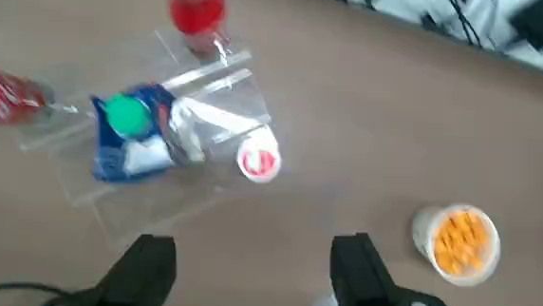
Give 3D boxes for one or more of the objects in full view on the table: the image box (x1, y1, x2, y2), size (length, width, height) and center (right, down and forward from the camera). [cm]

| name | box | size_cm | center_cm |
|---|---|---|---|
| cup of orange snacks | [412, 204, 500, 286] | [12.1, 12.0, 6.9] | [29.6, 14.3, 60.5] |

